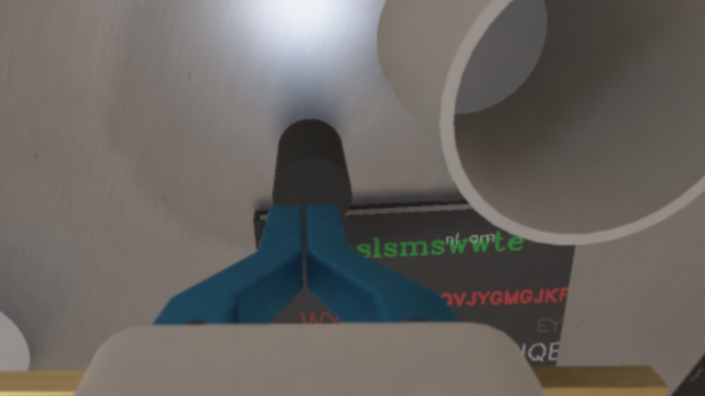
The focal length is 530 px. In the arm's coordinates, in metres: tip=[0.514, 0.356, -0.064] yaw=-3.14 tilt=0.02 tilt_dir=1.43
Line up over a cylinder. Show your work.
Cylinder: pixel (312, 168)
Spot straight below the gripper: (303, 177)
Gap right in the picture ~ 0.003 m
Gap up in the picture ~ 0.003 m
Picture right, in the arm's axes = (cos(yaw), sin(yaw)) = (cos(-3.14), sin(-3.14)) = (-1.000, -0.002)
Picture up, in the arm's axes = (-sin(yaw), cos(yaw)) = (0.002, -1.000)
Move = gap right * picture right + gap up * picture up = 0.003 * (-1.000, -0.002) + 0.003 * (0.002, -1.000) = (-0.003, -0.003) m
Goal = tip + move = (0.514, 0.356) + (-0.003, -0.003) = (0.511, 0.353) m
Distance to move = sqrt((-0.003)**2 + (-0.003)**2) = 0.004 m
Lined up to begin with (within 0.02 m)? 0.004 < 0.02, so yes
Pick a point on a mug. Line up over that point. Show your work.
Mug: pixel (572, 67)
Spot straight below the gripper: (303, 177)
Gap right in the picture ~ 0.096 m
Gap up in the picture ~ 0.034 m
Picture right, in the arm's axes = (cos(yaw), sin(yaw)) = (cos(-3.14), sin(-3.14)) = (-1.000, -0.002)
Picture up, in the arm's axes = (-sin(yaw), cos(yaw)) = (0.002, -1.000)
Move = gap right * picture right + gap up * picture up = 0.096 * (-1.000, -0.002) + 0.034 * (0.002, -1.000) = (-0.096, -0.034) m
Goal = tip + move = (0.514, 0.356) + (-0.096, -0.034) = (0.418, 0.322) m
Distance to move = sqrt((-0.096)**2 + (-0.034)**2) = 0.102 m
Lined up to begin with (within 0.02 m)? 0.102 >= 0.02, so no
